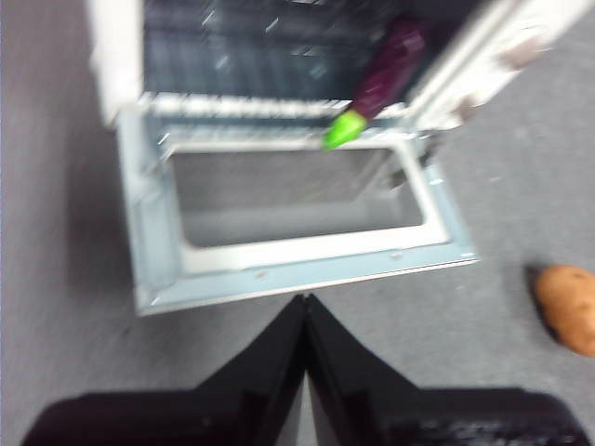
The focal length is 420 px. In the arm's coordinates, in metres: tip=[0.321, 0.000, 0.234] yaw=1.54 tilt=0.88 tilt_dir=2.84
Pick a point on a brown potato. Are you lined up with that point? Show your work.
Brown potato: pixel (564, 287)
Spot straight below the gripper: (214, 398)
Offset right in the image ≈ 0.329 m
Offset up in the image ≈ 0.106 m
Image right, in the arm's axes = (cos(yaw), sin(yaw)) = (cos(1.54), sin(1.54)) = (0.031, 1.000)
Image up, in the arm's axes = (-sin(yaw), cos(yaw)) = (-1.000, 0.031)
Move = offset right × image right + offset up × image up = 0.329 × (0.031, 1.000) + 0.106 × (-1.000, 0.031) = (-0.096, 0.332) m
Goal = tip + move = (0.321, 0.000) + (-0.096, 0.332) = (0.225, 0.332) m
Length of the move = √((-0.096)² + 0.332²) = 0.346 m
Lined up (within 0.02 m)? 0.346 ≥ 0.02, so no
